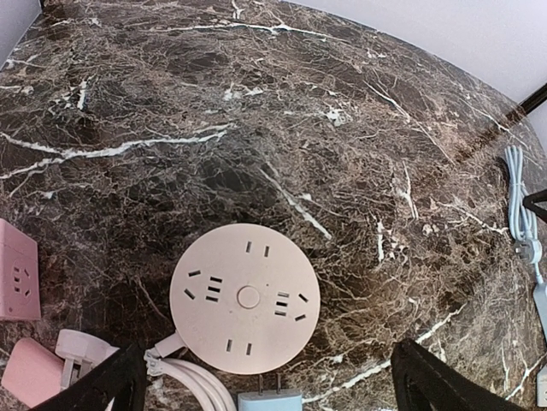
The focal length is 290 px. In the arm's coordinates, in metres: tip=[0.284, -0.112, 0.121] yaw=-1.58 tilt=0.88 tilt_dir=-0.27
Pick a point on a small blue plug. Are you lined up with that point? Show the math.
Small blue plug: pixel (269, 401)
Going straight down, the gripper lands at: (232, 348)
Error right in the image ≈ 0.024 m
Error up in the image ≈ -0.037 m
Image right, in the arm's axes = (cos(yaw), sin(yaw)) = (cos(-1.58), sin(-1.58)) = (-0.009, -1.000)
Image up, in the arm's axes = (-sin(yaw), cos(yaw)) = (1.000, -0.009)
Move = error right × image right + error up × image up = 0.024 × (-0.009, -1.000) + (-0.037) × (1.000, -0.009) = (-0.037, -0.024) m
Target = tip + move = (0.284, -0.112) + (-0.037, -0.024) = (0.247, -0.136) m
Length of the move = √((-0.037)² + (-0.024)²) = 0.044 m
Lined up (within 0.02 m)? 0.044 ≥ 0.02, so no
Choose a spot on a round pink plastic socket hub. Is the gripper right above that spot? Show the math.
Round pink plastic socket hub: pixel (245, 298)
Going straight down, the gripper lands at: (232, 348)
Error right in the image ≈ 0.008 m
Error up in the image ≈ 0.032 m
Image right, in the arm's axes = (cos(yaw), sin(yaw)) = (cos(-1.58), sin(-1.58)) = (-0.009, -1.000)
Image up, in the arm's axes = (-sin(yaw), cos(yaw)) = (1.000, -0.009)
Move = error right × image right + error up × image up = 0.008 × (-0.009, -1.000) + 0.032 × (1.000, -0.009) = (0.032, -0.008) m
Target = tip + move = (0.284, -0.112) + (0.032, -0.008) = (0.316, -0.120) m
Length of the move = √(0.032² + (-0.008)²) = 0.033 m
Lined up (within 0.02 m)? 0.033 ≥ 0.02, so no
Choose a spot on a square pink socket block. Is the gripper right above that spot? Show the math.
Square pink socket block: pixel (17, 281)
Going straight down, the gripper lands at: (232, 348)
Error right in the image ≈ -0.143 m
Error up in the image ≈ 0.026 m
Image right, in the arm's axes = (cos(yaw), sin(yaw)) = (cos(-1.58), sin(-1.58)) = (-0.009, -1.000)
Image up, in the arm's axes = (-sin(yaw), cos(yaw)) = (1.000, -0.009)
Move = error right × image right + error up × image up = -0.143 × (-0.009, -1.000) + 0.026 × (1.000, -0.009) = (0.027, 0.143) m
Target = tip + move = (0.284, -0.112) + (0.027, 0.143) = (0.311, 0.031) m
Length of the move = √(0.027² + 0.143²) = 0.146 m
Lined up (within 0.02 m)? 0.146 ≥ 0.02, so no
